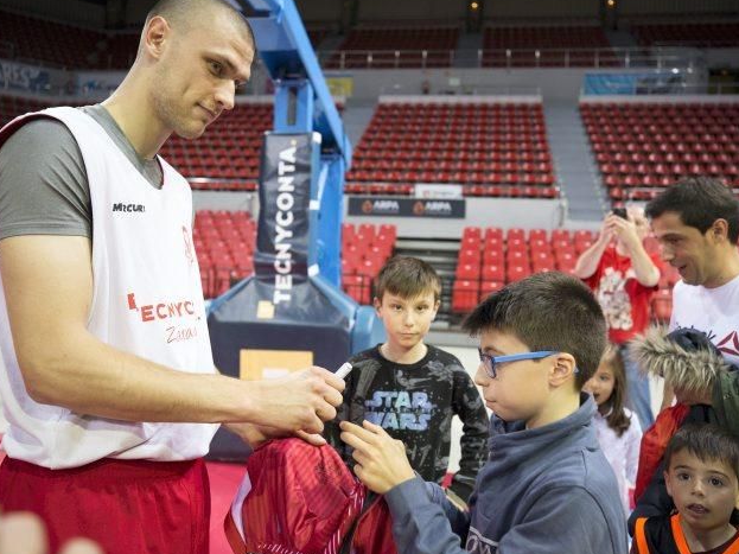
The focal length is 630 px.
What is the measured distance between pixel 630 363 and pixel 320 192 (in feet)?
8.74

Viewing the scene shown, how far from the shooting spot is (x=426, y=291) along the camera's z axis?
259cm

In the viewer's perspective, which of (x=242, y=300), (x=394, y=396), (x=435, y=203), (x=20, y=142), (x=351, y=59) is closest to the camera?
(x=20, y=142)

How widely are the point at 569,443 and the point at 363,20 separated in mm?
24724

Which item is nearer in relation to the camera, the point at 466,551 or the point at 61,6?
the point at 466,551

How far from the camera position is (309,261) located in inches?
161

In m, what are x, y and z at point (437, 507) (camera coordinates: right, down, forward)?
(0.13, 0.46, 1.27)

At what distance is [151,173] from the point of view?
1.28 metres

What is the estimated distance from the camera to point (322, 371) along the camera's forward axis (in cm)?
126

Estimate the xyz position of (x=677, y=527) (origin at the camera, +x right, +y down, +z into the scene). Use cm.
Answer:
(100, 81, 207)

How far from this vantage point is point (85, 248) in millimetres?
1054

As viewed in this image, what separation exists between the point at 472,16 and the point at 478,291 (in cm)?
1701

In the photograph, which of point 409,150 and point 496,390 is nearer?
point 496,390

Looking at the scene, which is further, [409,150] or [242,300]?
[409,150]

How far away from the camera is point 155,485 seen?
1.24 meters

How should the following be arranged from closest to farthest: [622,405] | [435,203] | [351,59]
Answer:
[622,405] → [435,203] → [351,59]

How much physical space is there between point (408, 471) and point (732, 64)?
22.0 metres

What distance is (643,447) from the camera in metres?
2.11

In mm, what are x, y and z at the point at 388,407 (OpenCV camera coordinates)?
(73, 497, 2436)

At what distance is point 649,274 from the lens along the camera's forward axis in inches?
142

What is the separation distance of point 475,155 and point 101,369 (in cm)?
1426

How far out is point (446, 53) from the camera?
20.2 meters

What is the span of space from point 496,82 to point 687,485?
17979 millimetres
